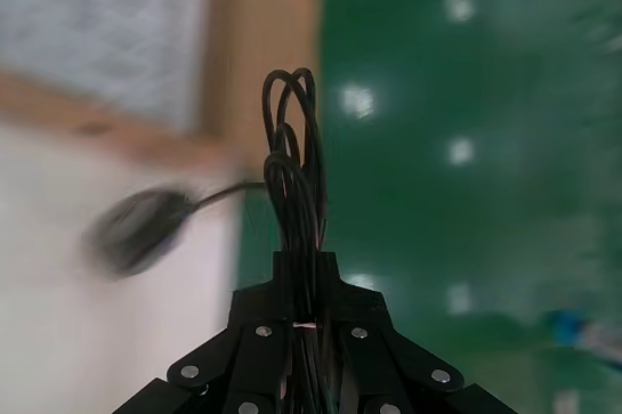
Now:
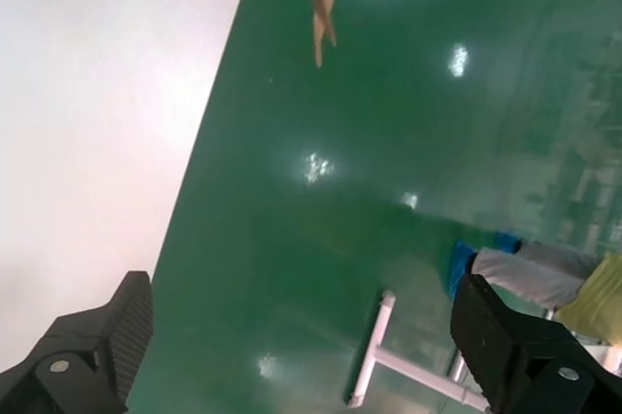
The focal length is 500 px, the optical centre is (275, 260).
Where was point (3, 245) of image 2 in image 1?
out of view
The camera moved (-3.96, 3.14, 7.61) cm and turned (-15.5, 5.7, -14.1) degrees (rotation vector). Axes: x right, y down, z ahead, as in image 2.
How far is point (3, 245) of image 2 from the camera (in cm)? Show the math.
Same point in image 1: out of view, so can't triangulate
Depth ≈ 27.5 cm
